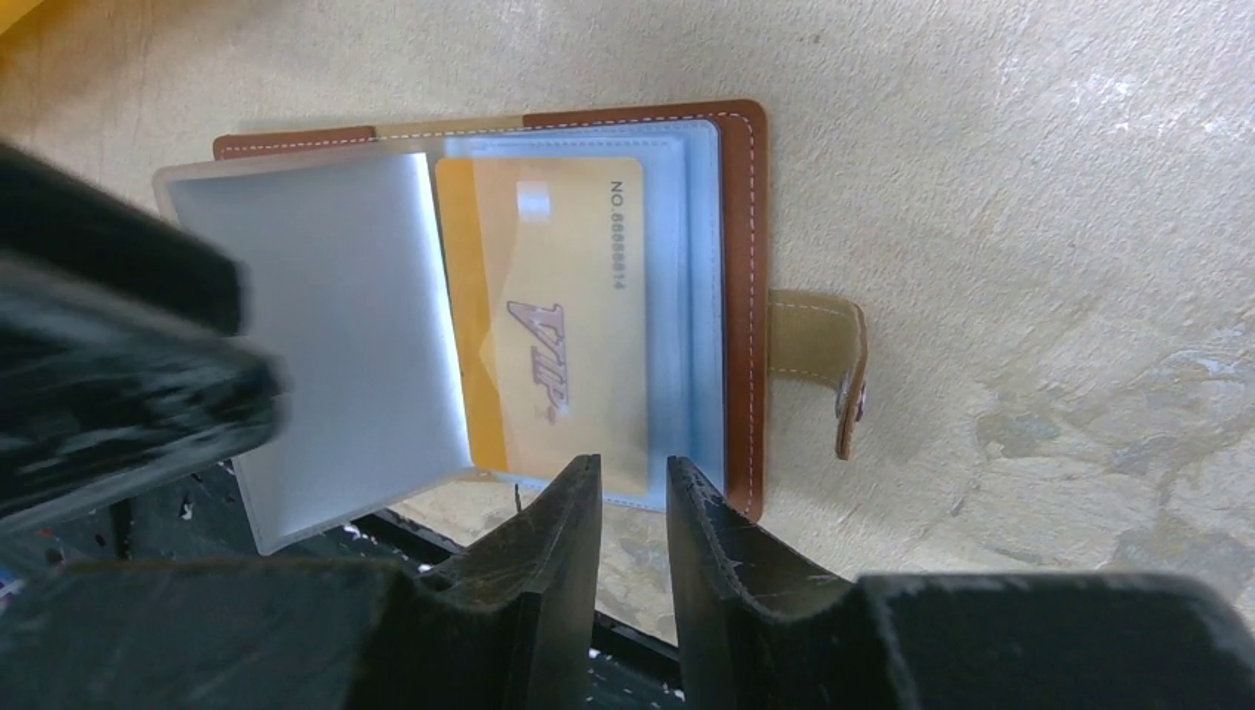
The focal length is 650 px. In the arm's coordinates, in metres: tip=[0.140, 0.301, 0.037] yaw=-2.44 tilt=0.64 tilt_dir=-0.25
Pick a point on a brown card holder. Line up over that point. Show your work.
Brown card holder: at (795, 332)
Going straight down, the gripper lands at: (658, 448)
Offset right in the picture ≈ 0.031 m
Offset up in the picture ≈ 0.032 m
Picture right, in the arm's axes = (cos(yaw), sin(yaw)) = (cos(-2.44), sin(-2.44)) = (-0.764, -0.645)
Picture up, in the arm's axes = (-sin(yaw), cos(yaw)) = (0.645, -0.764)
Move = offset right · picture right + offset up · picture up = 0.031 · (-0.764, -0.645) + 0.032 · (0.645, -0.764) = (-0.003, -0.044) m
Goal = tip + move = (0.140, 0.301) + (-0.003, -0.044) = (0.137, 0.257) m
Distance to move = √((-0.003)² + (-0.044)²) = 0.044 m
Lined up to begin with (within 0.02 m)? 0.044 ≥ 0.02, so no
